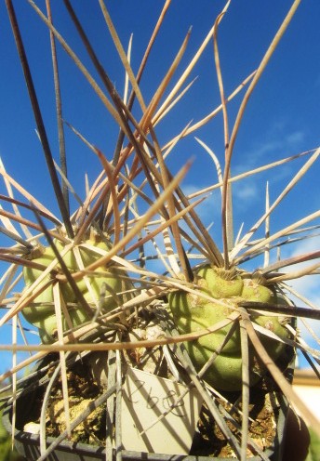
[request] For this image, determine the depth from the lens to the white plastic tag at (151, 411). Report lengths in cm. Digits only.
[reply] 15.5
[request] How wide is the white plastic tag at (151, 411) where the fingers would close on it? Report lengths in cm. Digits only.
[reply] 2.1
